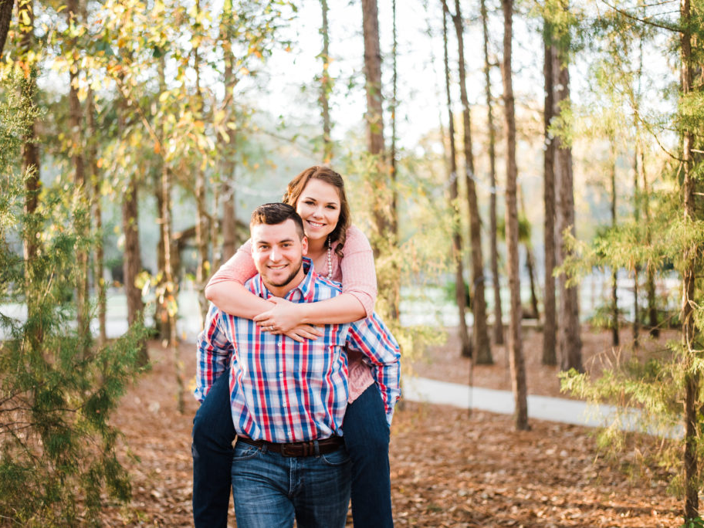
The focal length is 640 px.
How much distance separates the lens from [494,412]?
11.0m

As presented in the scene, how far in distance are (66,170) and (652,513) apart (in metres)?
8.00

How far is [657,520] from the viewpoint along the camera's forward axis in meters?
5.04

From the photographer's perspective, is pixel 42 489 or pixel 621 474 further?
pixel 621 474

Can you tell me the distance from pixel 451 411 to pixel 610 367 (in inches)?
248

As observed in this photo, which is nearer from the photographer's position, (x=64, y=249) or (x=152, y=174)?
(x=64, y=249)

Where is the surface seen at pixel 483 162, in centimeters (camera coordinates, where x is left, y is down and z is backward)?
(-578, -446, -2822)

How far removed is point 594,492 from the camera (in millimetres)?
6223

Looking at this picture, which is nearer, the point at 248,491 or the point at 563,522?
the point at 248,491

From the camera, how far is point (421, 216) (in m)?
10.9

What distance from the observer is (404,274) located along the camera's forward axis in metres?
7.66

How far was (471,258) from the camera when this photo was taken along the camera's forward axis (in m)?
18.9

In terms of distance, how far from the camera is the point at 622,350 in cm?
525

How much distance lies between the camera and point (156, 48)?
5124 mm

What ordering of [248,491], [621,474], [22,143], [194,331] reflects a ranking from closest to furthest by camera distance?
1. [248,491]
2. [22,143]
3. [621,474]
4. [194,331]

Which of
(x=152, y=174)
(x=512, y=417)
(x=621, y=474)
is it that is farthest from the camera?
(x=152, y=174)

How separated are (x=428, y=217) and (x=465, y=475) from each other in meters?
3.36

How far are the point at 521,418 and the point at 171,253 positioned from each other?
9.32m

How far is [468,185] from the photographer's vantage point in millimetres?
14905

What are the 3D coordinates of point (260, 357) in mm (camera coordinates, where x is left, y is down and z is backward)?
(352, 358, -2460)

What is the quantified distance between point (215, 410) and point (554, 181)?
12091mm

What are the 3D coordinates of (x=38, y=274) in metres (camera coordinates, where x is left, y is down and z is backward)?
(1.72, 0.06, -3.49)

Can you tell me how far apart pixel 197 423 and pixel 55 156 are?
790 centimetres
